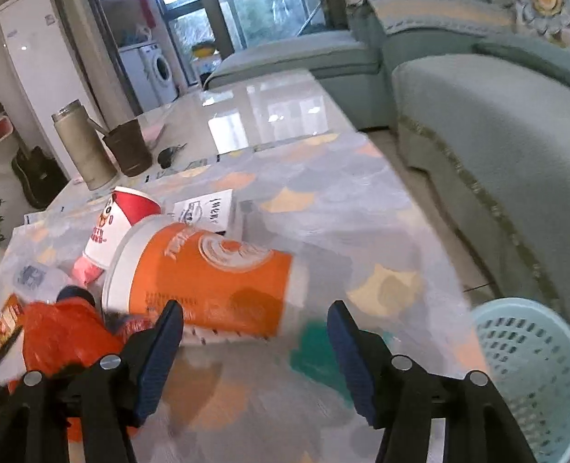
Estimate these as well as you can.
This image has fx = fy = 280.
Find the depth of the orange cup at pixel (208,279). 14.8cm
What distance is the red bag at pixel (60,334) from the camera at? 12.7cm
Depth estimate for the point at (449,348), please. 14.6cm
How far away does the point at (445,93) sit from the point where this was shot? 55.0cm
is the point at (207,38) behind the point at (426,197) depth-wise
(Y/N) Y
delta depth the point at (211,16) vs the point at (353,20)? 71.7cm
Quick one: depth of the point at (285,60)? 93.6cm
